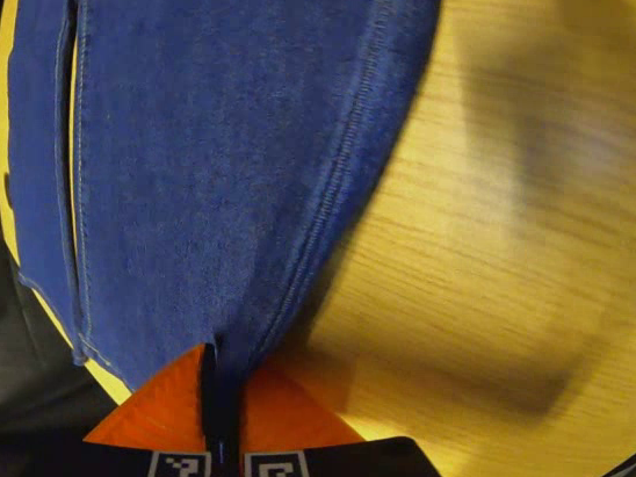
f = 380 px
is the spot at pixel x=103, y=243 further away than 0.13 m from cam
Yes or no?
yes

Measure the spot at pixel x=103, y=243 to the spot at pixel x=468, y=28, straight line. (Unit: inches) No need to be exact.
roughly 8 in

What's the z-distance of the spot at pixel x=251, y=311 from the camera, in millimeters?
roughly 122 mm

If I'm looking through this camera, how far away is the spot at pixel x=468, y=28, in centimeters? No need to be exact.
roughly 7 cm

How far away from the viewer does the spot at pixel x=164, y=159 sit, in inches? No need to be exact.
roughly 5 in

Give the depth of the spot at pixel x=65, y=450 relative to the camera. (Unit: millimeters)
roughly 54 mm

